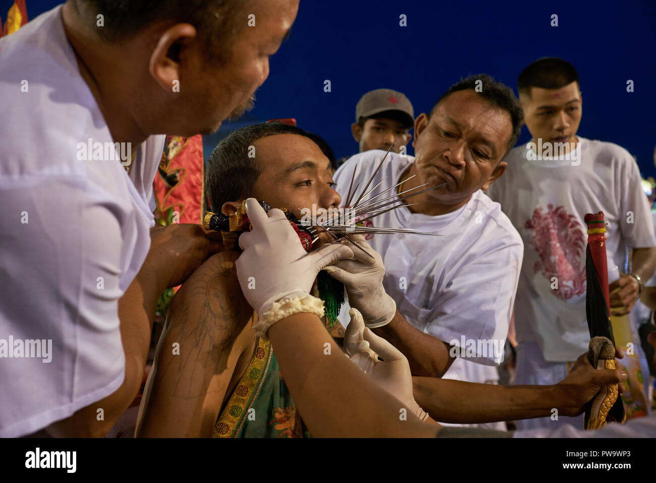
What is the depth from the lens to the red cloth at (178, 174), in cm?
217.2
